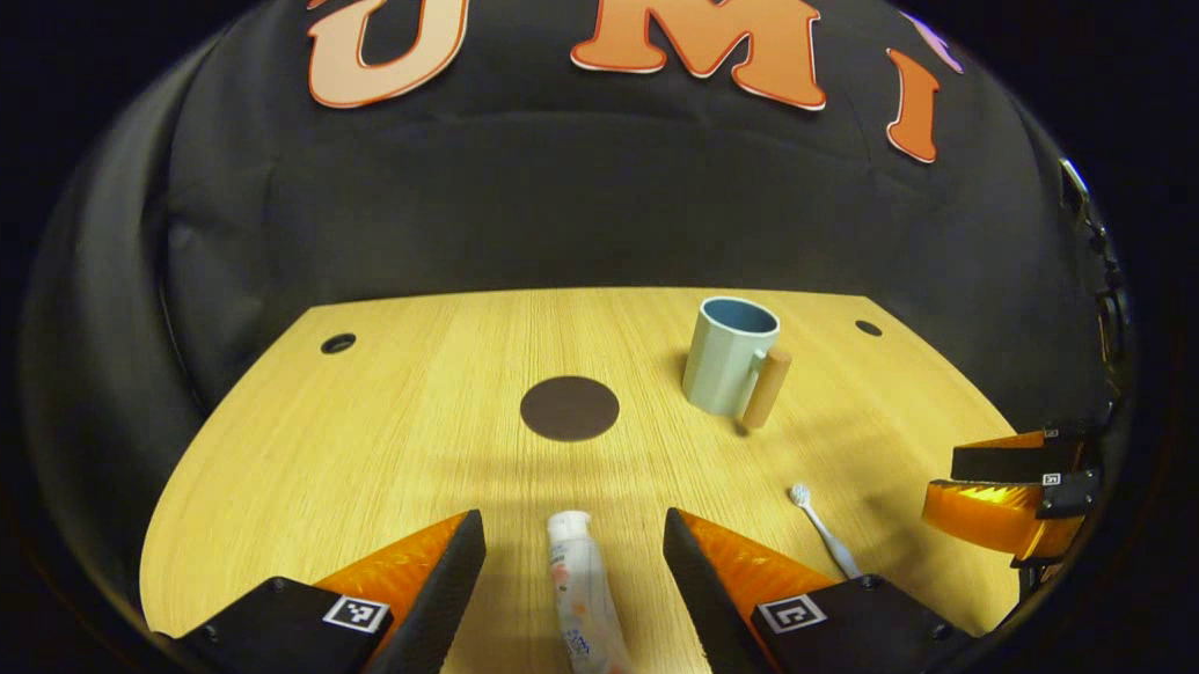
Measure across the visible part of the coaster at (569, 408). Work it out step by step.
Physical size ≈ 8.9 cm
Edge pixels: (519, 408), (619, 408)
Size in pixels = 619 − 519 = 100 px
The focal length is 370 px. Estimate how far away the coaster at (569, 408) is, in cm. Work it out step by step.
Distance = focal length × physical size ÷ size in pixels = 370 × 8.9 ÷ 100 = 32.9 cm
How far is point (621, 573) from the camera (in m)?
0.193
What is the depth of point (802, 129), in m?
0.372
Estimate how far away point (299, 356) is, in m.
0.420
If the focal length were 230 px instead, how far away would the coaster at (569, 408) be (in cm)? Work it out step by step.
Distance = focal length × physical size ÷ size in pixels = 230 × 8.9 ÷ 100 = 20.5 cm
